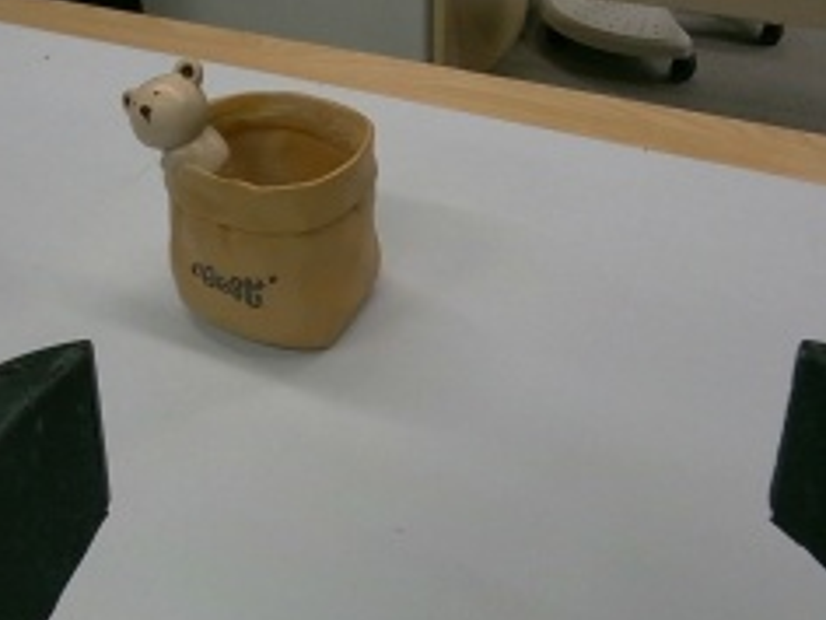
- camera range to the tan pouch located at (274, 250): 26.5 cm
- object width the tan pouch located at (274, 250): 7.5 cm
